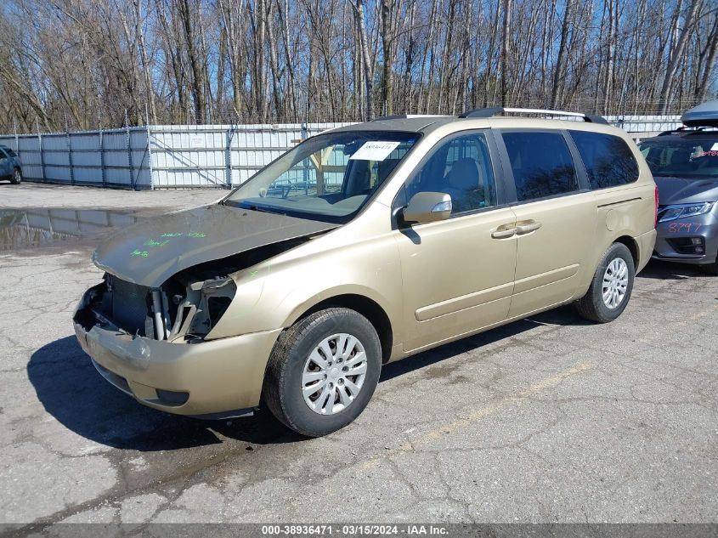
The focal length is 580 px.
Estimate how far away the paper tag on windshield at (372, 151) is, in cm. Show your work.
Endpoints: (349, 158), (400, 142)
Actual span ≈ 37.0 cm
Apparent span = √((400 − 349)² + (158 − 142)²) = 53 px
Depth = focal length × actual span ÷ apparent span = 580 × 37.0 ÷ 53 = 404.9 cm
